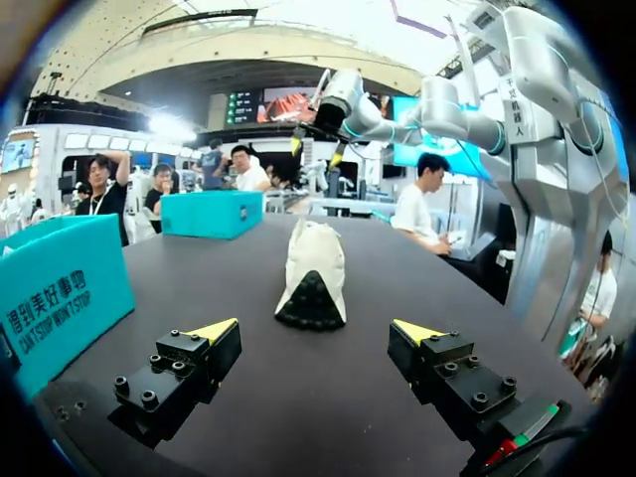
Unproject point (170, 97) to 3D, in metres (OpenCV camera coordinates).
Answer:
(-4.168, -4.165, 3.815)

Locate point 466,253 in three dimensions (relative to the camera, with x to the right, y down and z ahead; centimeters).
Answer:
(107.1, 7.5, 121.9)

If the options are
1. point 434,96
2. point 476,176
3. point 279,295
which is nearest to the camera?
point 279,295

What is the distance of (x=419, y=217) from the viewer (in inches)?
49.68

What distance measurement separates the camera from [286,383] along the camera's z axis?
0.163 meters

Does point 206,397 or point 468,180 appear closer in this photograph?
point 206,397

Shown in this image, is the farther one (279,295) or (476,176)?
(476,176)

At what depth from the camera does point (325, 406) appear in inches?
5.45

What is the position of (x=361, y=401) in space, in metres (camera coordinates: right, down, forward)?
(0.040, 0.140, 0.143)

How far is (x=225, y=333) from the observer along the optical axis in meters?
0.084

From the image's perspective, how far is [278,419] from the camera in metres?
0.121

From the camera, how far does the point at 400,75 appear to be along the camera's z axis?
401.4 centimetres

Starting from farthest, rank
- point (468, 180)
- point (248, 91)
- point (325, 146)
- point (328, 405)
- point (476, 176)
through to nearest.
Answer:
point (325, 146), point (248, 91), point (468, 180), point (476, 176), point (328, 405)

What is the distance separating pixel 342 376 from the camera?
0.577 feet

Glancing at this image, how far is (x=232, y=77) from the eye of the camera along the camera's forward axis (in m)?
4.127

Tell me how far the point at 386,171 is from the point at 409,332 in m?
6.455

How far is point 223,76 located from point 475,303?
6644 mm

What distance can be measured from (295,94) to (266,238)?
6.080 meters

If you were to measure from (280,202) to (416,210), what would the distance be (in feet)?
6.496

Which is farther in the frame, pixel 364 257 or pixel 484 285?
pixel 484 285

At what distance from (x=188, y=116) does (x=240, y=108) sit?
1.630m

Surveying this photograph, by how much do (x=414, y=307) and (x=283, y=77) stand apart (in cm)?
648.9

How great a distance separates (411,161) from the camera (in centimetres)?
153.9
